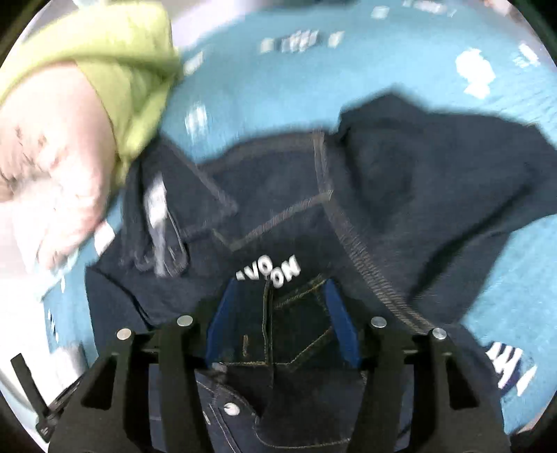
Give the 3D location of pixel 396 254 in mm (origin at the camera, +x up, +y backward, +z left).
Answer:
(-19, -126, -78)

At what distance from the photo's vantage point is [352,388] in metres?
0.115

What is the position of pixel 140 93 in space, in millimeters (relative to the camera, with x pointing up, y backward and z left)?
(260, -296, 273)

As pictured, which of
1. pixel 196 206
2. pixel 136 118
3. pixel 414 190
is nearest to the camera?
pixel 414 190

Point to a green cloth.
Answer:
(115,59)

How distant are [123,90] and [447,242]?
49.5 cm

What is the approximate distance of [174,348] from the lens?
61 millimetres

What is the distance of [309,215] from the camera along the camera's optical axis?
17.2 centimetres

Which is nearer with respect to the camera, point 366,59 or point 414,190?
point 414,190

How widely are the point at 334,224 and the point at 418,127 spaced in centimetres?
11.5

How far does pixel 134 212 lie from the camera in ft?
0.826

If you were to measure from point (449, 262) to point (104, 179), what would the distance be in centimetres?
44.9

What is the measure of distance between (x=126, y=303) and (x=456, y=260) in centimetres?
35.5

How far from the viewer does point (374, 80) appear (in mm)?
209

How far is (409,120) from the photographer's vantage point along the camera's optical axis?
143 millimetres

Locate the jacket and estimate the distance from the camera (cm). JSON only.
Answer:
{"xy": [400, 194], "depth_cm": 13.3}

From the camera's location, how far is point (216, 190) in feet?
0.729

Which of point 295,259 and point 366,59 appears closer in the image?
point 295,259

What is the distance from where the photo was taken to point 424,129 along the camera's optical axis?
0.138 m
